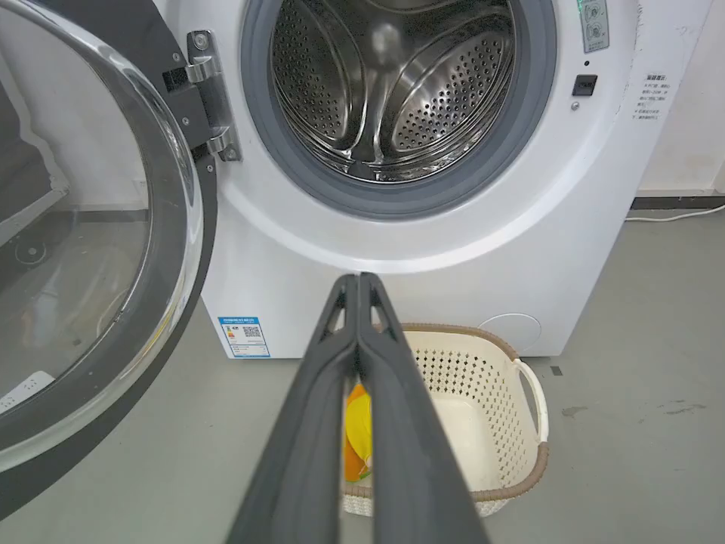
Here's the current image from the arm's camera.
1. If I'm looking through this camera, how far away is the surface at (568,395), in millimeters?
631 mm.
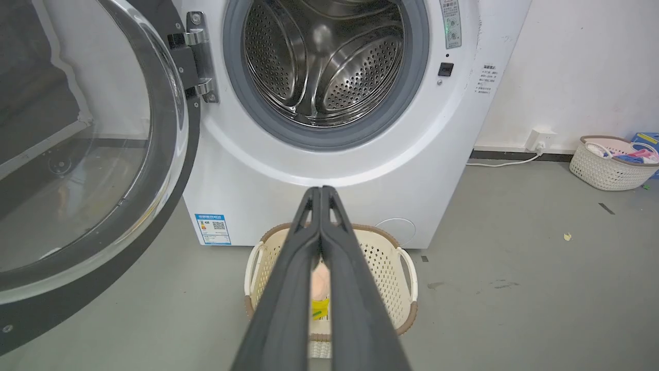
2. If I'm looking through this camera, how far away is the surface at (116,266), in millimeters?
336 mm.
